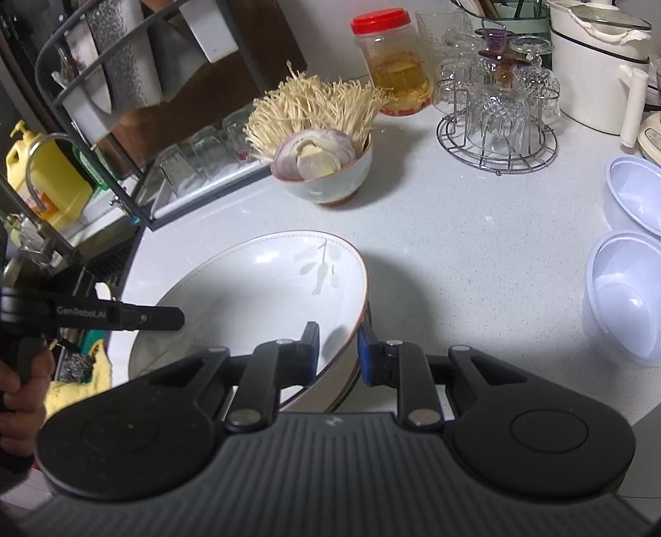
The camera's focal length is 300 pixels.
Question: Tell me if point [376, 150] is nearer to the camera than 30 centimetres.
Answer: No.

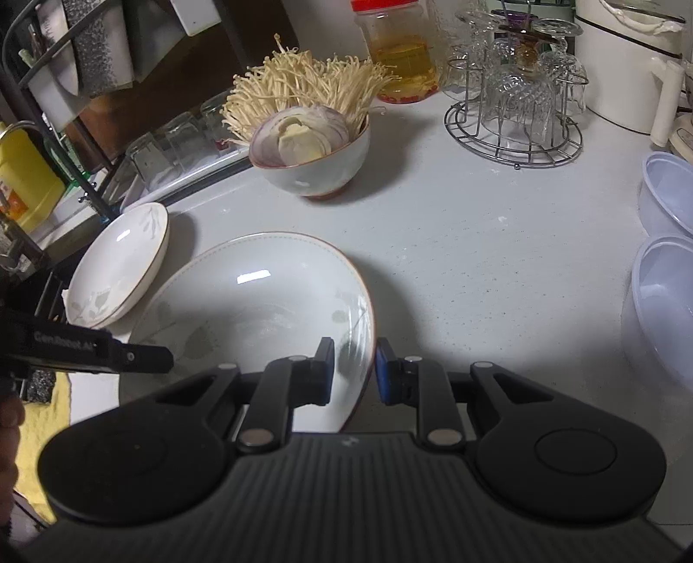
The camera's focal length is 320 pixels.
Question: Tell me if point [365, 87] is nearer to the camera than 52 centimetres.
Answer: Yes.

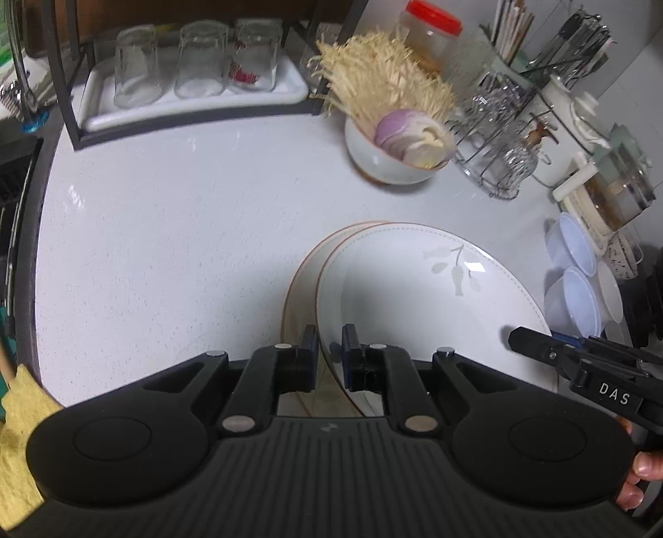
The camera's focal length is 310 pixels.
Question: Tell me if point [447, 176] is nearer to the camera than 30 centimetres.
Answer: No.

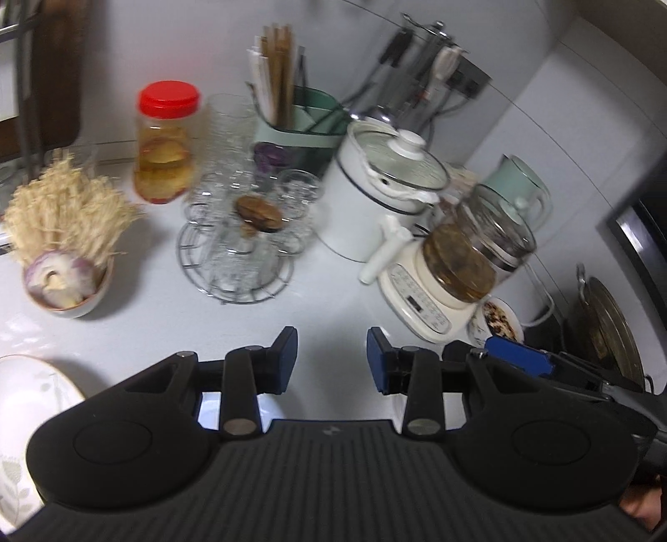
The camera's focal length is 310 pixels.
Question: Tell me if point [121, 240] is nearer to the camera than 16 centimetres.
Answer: No.

